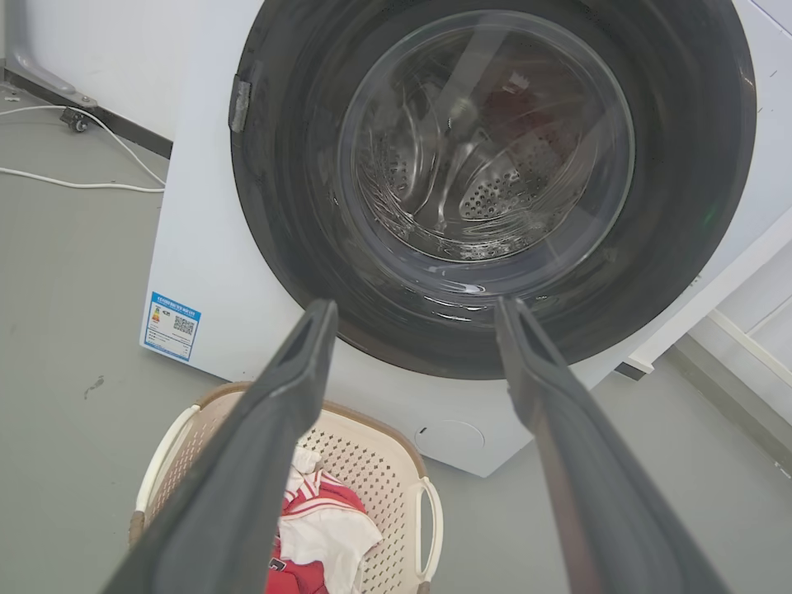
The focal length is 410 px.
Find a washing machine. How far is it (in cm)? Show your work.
Position in the image: (447, 153)
Opposite edges: (157, 238), (753, 238)
Span in the image = 753 − 157 = 596 px
Real span ≈ 69.5 cm
Depth = focal length × real span / span in the image = 410 × 69.5 / 596 = 47.8 cm
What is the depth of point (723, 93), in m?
0.332
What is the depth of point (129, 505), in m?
0.478
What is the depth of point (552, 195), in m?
0.460
